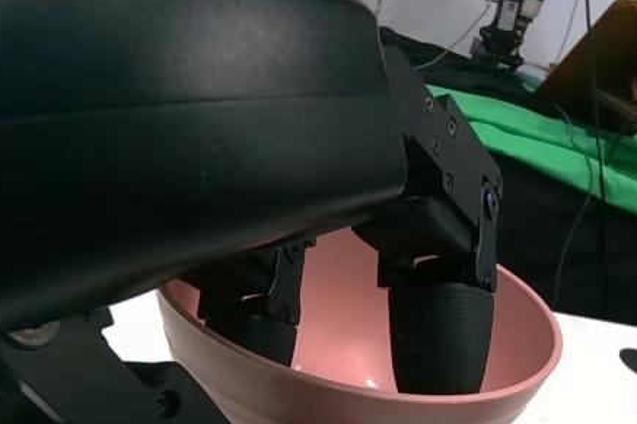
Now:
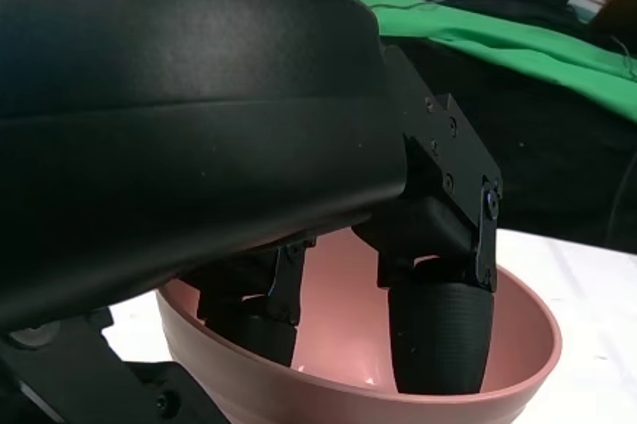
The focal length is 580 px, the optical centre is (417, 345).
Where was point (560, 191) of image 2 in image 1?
[509, 250]
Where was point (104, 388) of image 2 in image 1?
on the gripper
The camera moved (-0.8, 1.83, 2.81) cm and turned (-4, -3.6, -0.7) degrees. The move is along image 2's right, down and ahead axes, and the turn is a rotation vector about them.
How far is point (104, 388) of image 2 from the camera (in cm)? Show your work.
Same point in image 1: it moves with the camera, so can't triangulate
Estimated depth ≈ 7.9 cm
